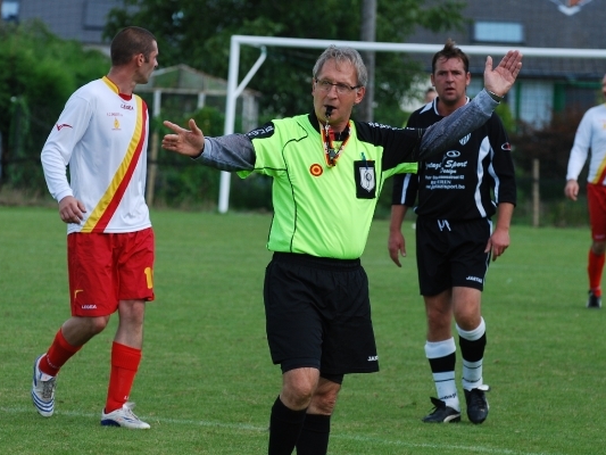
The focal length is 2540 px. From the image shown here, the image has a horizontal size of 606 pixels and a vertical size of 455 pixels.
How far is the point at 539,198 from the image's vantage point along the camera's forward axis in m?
55.9

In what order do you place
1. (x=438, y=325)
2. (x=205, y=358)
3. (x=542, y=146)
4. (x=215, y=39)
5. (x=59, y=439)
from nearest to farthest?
(x=59, y=439)
(x=438, y=325)
(x=205, y=358)
(x=542, y=146)
(x=215, y=39)

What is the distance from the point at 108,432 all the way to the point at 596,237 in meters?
13.5

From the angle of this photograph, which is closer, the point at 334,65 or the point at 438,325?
the point at 334,65

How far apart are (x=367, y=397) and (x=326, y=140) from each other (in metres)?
5.31

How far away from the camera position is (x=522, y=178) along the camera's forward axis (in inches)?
2236

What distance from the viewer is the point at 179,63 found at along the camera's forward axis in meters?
75.1

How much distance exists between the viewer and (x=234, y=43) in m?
49.5

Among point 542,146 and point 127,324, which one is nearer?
point 127,324

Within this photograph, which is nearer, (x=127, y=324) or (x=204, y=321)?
(x=127, y=324)

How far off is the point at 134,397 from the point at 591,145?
12.0m

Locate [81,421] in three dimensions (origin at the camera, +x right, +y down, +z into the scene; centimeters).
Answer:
(-119, 104, 1359)

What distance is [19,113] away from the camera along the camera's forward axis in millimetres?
57693

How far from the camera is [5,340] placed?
18.7 m

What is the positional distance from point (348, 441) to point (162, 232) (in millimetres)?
28230

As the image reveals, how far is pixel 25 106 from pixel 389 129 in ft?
154

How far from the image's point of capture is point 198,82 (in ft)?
215

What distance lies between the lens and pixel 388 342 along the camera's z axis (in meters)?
20.3

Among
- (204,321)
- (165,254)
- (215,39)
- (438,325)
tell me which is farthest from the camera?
(215,39)

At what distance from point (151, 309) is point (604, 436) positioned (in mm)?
10003

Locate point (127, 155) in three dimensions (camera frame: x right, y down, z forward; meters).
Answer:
(-0.95, -0.39, 13.73)

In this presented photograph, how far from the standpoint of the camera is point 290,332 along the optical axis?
10.3m

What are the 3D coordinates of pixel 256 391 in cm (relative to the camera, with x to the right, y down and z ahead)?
(-29, 101, 1567)
